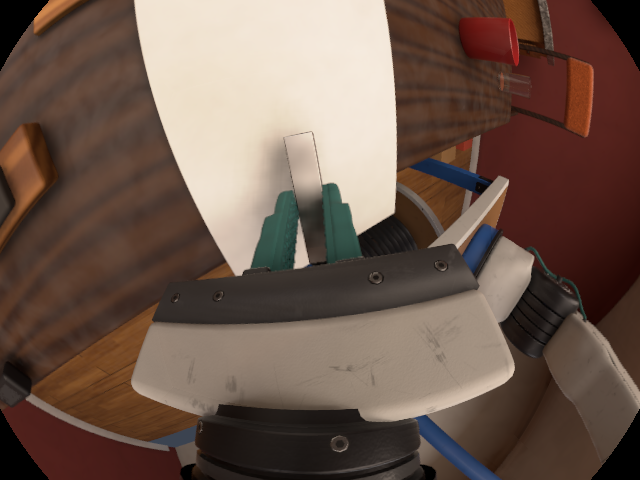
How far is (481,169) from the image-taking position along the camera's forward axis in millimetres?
2051

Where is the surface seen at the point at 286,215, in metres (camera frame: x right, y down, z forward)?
(-0.019, -0.014, 0.120)

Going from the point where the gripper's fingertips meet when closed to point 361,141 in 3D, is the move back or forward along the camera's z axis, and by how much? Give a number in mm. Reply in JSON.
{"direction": "forward", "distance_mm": 50}

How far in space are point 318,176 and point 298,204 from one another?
0.079ft

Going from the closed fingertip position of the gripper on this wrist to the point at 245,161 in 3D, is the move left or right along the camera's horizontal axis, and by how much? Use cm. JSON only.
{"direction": "left", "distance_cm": 4.9}

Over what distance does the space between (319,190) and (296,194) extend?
0.02 metres

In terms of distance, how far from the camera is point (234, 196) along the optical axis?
0.518 feet

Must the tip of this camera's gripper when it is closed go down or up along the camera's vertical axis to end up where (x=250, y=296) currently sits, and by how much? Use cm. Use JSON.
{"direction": "down", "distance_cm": 4.6}

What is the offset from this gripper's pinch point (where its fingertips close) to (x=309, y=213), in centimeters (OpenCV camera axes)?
(0.0, 1.0, 0.2)

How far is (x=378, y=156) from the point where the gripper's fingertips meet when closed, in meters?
0.12

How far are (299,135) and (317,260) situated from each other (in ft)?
0.30

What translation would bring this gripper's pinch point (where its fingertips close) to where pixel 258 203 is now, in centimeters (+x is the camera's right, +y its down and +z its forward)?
(-4.4, -0.2, 2.3)

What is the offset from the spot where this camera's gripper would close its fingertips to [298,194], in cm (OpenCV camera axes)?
(-0.8, -0.3, -0.3)

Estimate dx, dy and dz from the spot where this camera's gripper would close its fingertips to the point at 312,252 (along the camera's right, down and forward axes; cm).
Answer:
(0.1, 3.8, 1.3)

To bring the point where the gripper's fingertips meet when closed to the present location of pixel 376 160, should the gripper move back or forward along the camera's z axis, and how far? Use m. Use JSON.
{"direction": "forward", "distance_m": 0.074}

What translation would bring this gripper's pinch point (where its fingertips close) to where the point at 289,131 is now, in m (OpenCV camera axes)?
(-0.017, -0.057, 0.006)

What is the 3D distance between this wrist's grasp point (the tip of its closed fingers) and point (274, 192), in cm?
4.3

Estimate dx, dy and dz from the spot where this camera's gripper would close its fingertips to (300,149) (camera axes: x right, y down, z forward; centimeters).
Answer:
(-0.6, -3.2, -1.4)

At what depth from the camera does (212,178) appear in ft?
0.46

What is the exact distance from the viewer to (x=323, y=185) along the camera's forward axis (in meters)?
0.14
